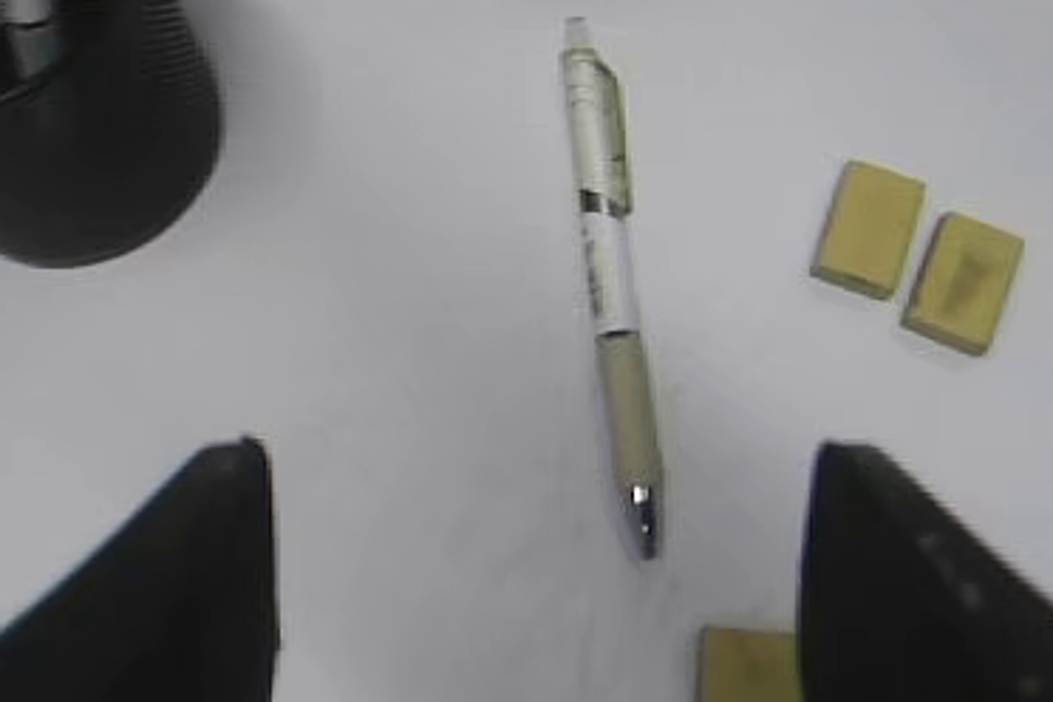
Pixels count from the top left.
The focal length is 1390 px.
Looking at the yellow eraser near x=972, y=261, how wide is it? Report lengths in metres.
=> Approximately 0.022 m
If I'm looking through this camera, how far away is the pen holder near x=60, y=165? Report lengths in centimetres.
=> Approximately 32.4 cm
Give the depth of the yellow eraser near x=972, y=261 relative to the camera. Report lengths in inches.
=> Approximately 14.2 in
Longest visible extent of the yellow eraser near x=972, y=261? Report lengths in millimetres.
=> Approximately 33 mm
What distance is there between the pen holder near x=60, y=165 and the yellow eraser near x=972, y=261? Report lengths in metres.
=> Approximately 0.228 m
